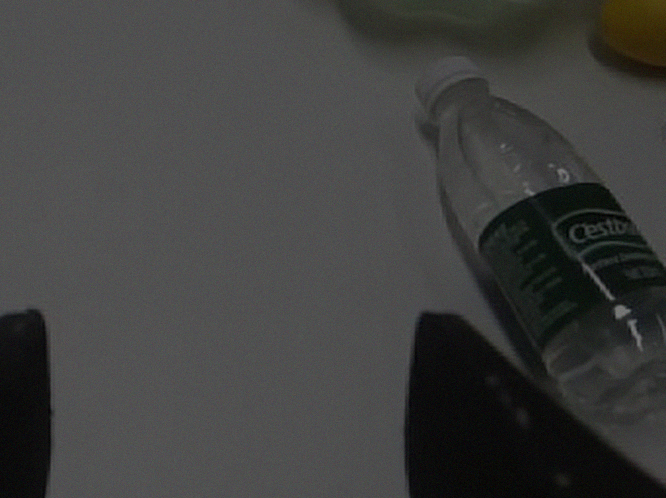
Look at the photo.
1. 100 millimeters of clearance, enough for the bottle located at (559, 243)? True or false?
true
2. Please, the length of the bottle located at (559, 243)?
about 178 millimeters
